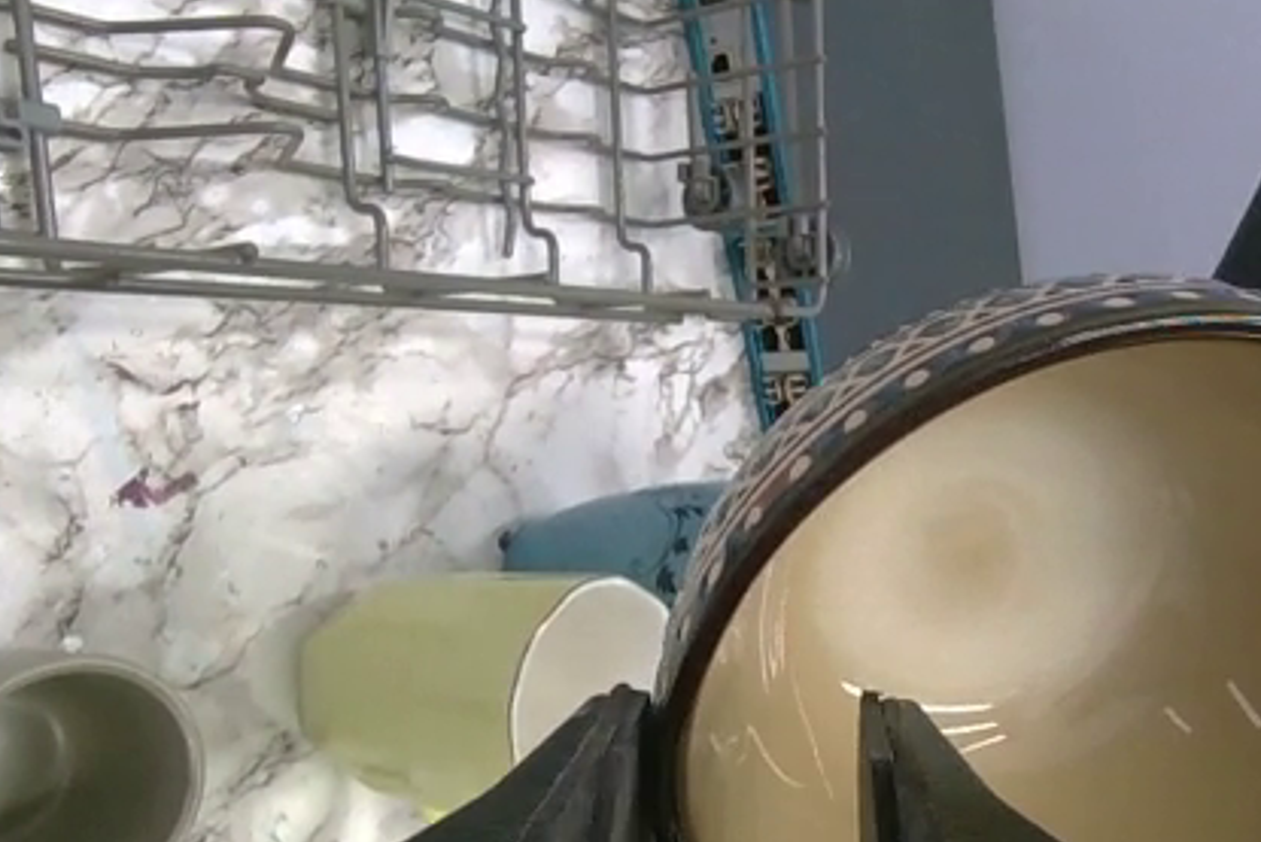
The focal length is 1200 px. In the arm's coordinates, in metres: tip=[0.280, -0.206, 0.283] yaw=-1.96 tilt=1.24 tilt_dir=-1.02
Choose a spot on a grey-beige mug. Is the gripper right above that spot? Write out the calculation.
Grey-beige mug: at (31, 782)
Going straight down, the gripper lands at: (712, 718)
Gap right in the image ≈ 0.043 m (as if seen from straight overhead; perspective puts the point's pixel left of the landing spot)
Gap up in the image ≈ -0.039 m
Image right, in the arm's axes = (cos(yaw), sin(yaw)) = (cos(-1.96), sin(-1.96)) = (-0.379, -0.925)
Image up, in the arm's axes = (-sin(yaw), cos(yaw)) = (0.925, -0.379)
Move = gap right × image right + gap up × image up = 0.043 × (-0.379, -0.925) + (-0.039) × (0.925, -0.379) = (-0.052, -0.025) m
New position = tip + move = (0.280, -0.206) + (-0.052, -0.025) = (0.228, -0.231) m
Distance to move = √((-0.052)² + (-0.025)²) = 0.058 m
Lined up (within 0.02 m)? 0.058 ≥ 0.02, so no
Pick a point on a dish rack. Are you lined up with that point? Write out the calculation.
Dish rack: at (423, 62)
Going straight down, the gripper lands at: (712, 718)
Gap right in the image ≈ 0.177 m (as if seen from straight overhead; perspective puts the point's pixel left of the landing spot)
Gap up in the image ≈ 0.204 m
Image right, in the arm's axes = (cos(yaw), sin(yaw)) = (cos(-1.96), sin(-1.96)) = (-0.379, -0.925)
Image up, in the arm's axes = (-sin(yaw), cos(yaw)) = (0.925, -0.379)
Move = gap right × image right + gap up × image up = 0.177 × (-0.379, -0.925) + 0.204 × (0.925, -0.379) = (0.122, -0.241) m
New position = tip + move = (0.280, -0.206) + (0.122, -0.241) = (0.402, -0.447) m
Distance to move = √(0.122² + (-0.241)²) = 0.270 m
Lined up (within 0.02 m)? 0.270 ≥ 0.02, so no
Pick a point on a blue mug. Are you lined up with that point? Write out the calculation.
Blue mug: at (639, 533)
Going straight down, the gripper lands at: (712, 718)
Gap right in the image ≈ 0.218 m (as if seen from straight overhead; perspective puts the point's pixel left of the landing spot)
Gap up in the image ≈ 0.032 m
Image right, in the arm's axes = (cos(yaw), sin(yaw)) = (cos(-1.96), sin(-1.96)) = (-0.379, -0.925)
Image up, in the arm's axes = (-sin(yaw), cos(yaw)) = (0.925, -0.379)
Move = gap right × image right + gap up × image up = 0.218 × (-0.379, -0.925) + 0.032 × (0.925, -0.379) = (-0.053, -0.214) m
New position = tip + move = (0.280, -0.206) + (-0.053, -0.214) = (0.227, -0.420) m
Distance to move = √((-0.053)² + (-0.214)²) = 0.220 m
Lined up (within 0.02 m)? 0.220 ≥ 0.02, so no
